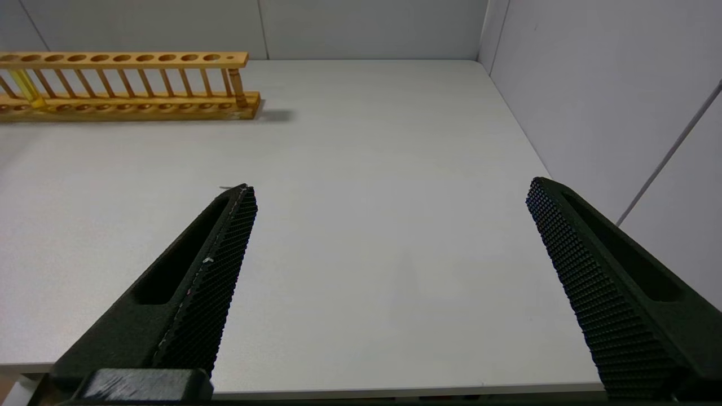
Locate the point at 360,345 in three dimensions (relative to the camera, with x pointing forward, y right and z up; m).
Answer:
(0.278, -0.002, -0.105)

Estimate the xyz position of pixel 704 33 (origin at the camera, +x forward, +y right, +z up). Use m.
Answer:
(0.290, 0.270, 0.138)

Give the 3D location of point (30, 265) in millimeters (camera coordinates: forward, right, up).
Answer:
(291, -267, -46)

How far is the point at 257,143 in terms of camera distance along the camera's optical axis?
1.677ft

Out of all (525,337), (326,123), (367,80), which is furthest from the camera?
(367,80)

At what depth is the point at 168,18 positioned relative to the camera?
0.682m

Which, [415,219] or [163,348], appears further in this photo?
[415,219]

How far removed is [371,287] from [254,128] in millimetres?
332

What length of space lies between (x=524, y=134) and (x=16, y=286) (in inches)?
24.20

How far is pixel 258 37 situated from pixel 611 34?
59.6 centimetres

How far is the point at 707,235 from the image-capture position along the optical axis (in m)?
0.283

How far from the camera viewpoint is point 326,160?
19.25 inches

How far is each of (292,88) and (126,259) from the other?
17.29 inches

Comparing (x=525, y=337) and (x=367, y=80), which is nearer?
(x=525, y=337)

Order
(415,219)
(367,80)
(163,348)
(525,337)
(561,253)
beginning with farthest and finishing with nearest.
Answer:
(367,80) → (415,219) → (525,337) → (561,253) → (163,348)

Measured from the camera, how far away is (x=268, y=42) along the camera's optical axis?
72.5 cm

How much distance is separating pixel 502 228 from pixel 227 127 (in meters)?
0.405

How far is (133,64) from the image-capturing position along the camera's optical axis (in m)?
0.500

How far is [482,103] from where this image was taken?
2.106 ft

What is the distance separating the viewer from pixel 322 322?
0.948 ft

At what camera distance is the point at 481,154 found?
0.520 meters

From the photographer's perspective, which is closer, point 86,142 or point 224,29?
point 86,142

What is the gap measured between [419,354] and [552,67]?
1.405 feet
